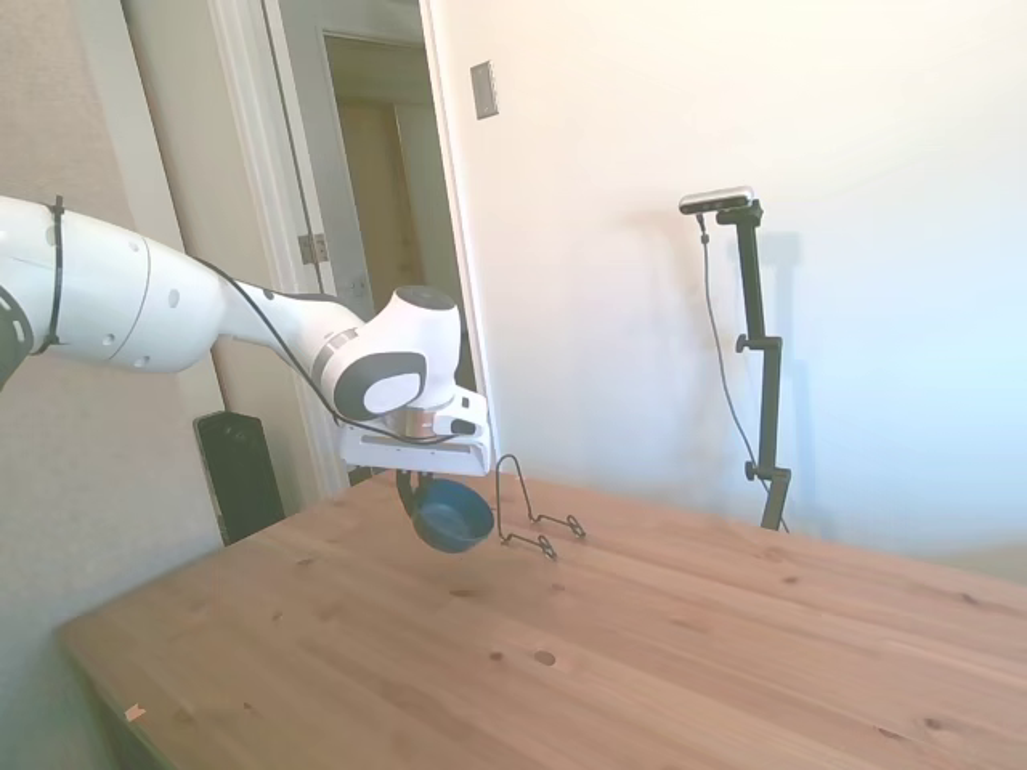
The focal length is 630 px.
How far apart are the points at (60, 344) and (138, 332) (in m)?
0.049
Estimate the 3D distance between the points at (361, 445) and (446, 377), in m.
0.159
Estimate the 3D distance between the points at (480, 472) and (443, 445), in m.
0.064
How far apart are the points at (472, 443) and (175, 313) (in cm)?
40.7
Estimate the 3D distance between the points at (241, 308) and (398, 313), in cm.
15.9
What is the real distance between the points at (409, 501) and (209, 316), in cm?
43.8
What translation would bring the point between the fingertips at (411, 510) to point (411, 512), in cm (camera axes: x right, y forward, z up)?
0.2, -1.4, 0.1
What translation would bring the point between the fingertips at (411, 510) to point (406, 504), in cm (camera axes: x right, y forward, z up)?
-0.3, -2.3, 1.4
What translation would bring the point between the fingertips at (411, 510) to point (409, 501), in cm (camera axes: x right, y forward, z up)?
0.2, -2.6, 1.9
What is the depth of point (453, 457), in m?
0.830
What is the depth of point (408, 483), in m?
0.863
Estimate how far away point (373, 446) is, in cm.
81.9
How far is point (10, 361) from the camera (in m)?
0.379
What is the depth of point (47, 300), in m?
0.426
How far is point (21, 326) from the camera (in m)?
0.418
